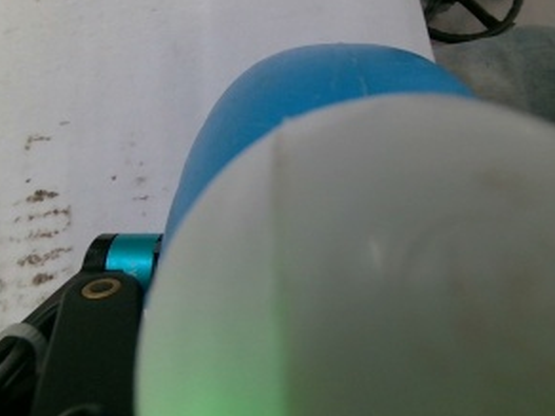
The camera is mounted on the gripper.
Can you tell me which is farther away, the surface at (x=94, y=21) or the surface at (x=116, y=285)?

the surface at (x=94, y=21)

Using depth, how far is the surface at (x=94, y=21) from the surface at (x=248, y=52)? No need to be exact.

10 centimeters

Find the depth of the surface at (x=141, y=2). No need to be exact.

26 centimeters

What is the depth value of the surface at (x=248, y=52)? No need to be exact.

25 centimeters

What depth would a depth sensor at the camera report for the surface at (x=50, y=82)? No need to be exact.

24 centimeters

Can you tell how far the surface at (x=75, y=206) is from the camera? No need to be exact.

23 centimeters

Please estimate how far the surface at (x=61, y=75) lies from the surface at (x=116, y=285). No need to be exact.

22 centimeters

